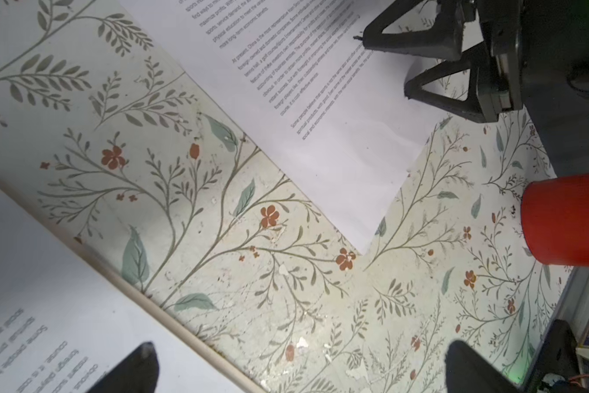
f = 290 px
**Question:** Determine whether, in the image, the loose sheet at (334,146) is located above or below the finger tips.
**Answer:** above

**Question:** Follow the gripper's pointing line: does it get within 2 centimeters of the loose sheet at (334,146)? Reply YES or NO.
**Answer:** NO

